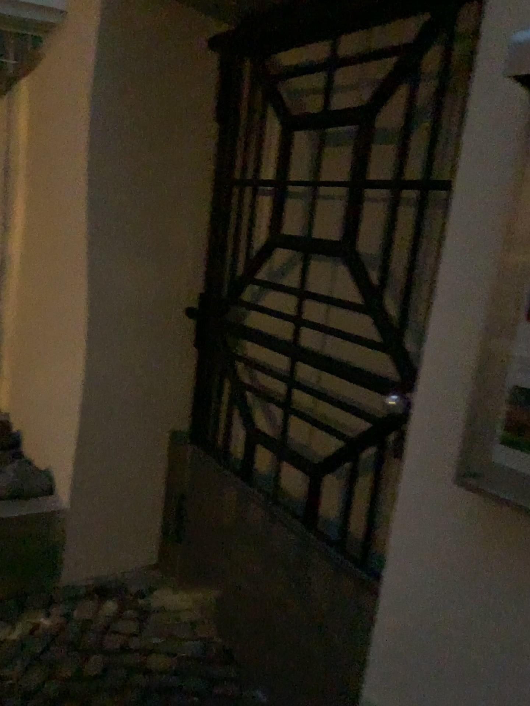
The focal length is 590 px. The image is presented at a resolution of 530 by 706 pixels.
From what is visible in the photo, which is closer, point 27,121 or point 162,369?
point 162,369

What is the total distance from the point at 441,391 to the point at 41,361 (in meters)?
2.27

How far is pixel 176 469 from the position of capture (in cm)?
228

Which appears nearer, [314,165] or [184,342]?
[314,165]

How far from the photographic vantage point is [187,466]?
7.20ft

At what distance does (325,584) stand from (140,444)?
0.94 meters

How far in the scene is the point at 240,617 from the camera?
1.96m

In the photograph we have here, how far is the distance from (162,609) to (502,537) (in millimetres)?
1593

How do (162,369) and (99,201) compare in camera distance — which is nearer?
(99,201)

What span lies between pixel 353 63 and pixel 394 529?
1332mm

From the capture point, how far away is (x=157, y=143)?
201 centimetres

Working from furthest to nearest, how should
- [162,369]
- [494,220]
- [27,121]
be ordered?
[27,121], [162,369], [494,220]

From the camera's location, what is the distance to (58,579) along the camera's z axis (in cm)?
217

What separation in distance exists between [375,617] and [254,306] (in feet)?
3.76

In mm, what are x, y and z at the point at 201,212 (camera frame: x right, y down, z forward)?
(-228, -486, 2141)

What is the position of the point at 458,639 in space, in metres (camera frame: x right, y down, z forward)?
(0.29, 0.44, 0.87)

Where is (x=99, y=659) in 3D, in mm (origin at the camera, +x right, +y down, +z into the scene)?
(-519, 990, 1846)

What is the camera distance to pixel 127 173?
1.98 meters

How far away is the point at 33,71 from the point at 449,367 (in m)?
3.19

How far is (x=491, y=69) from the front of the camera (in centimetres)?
81

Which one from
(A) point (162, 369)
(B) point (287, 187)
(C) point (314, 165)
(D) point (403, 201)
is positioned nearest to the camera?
(D) point (403, 201)

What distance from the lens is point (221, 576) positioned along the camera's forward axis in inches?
81.7

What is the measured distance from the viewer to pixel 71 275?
7.73 ft
